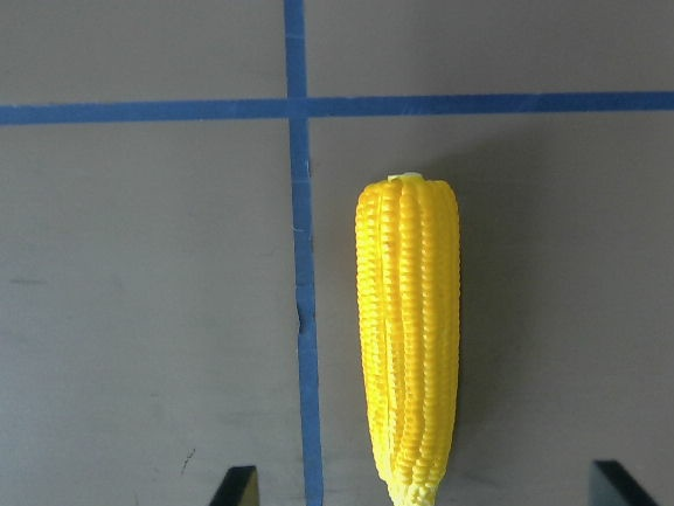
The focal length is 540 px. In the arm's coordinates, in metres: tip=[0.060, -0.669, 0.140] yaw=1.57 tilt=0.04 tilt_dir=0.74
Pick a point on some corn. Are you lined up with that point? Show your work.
Corn: pixel (409, 352)
Going straight down, the gripper lands at: (397, 375)
Gap right in the picture ≈ 0.006 m
Gap up in the picture ≈ 0.012 m
Picture right, in the arm's axes = (cos(yaw), sin(yaw)) = (cos(1.57), sin(1.57)) = (0.001, 1.000)
Picture up, in the arm's axes = (-sin(yaw), cos(yaw)) = (-1.000, 0.001)
Move = gap right × picture right + gap up × picture up = 0.006 × (0.001, 1.000) + 0.012 × (-1.000, 0.001) = (-0.012, 0.006) m
Goal = tip + move = (0.060, -0.669) + (-0.012, 0.006) = (0.048, -0.663) m
Length of the move = √((-0.012)² + 0.006²) = 0.013 m
Lined up (within 0.02 m)? 0.013 < 0.02, so yes
